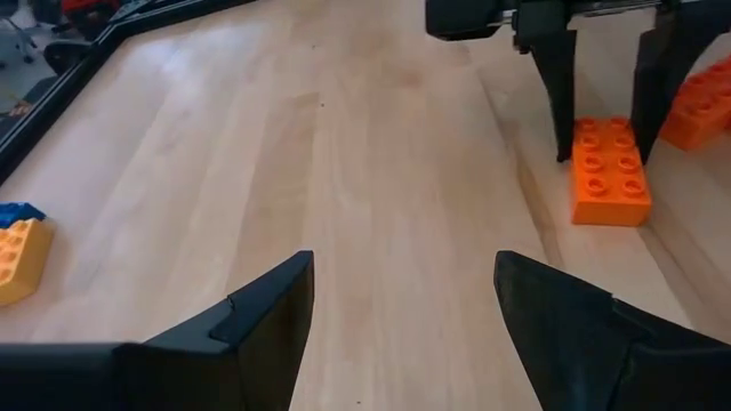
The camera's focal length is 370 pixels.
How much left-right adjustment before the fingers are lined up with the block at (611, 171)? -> 11.8 cm to the right
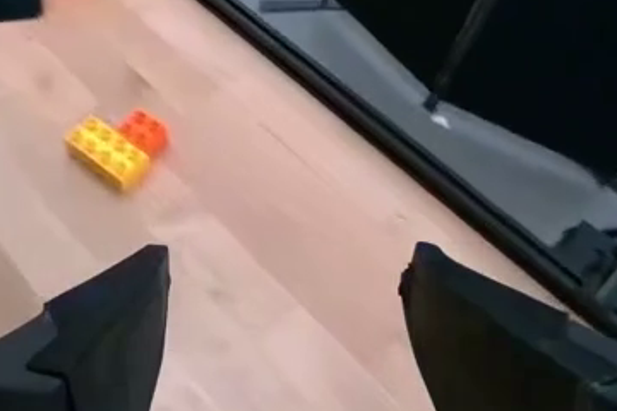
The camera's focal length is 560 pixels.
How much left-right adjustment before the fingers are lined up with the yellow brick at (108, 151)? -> 11.5 cm to the left
